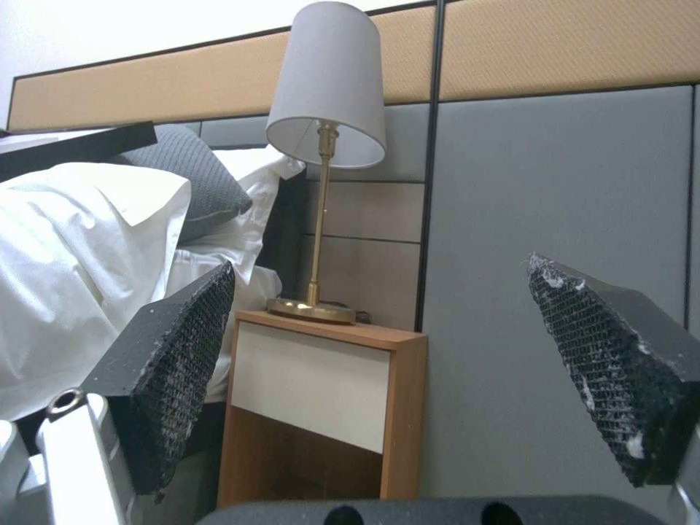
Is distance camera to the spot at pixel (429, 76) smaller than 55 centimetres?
no
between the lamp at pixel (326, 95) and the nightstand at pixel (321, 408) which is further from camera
the lamp
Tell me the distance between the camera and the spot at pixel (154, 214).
56.2 centimetres
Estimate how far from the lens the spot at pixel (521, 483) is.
85.2 centimetres
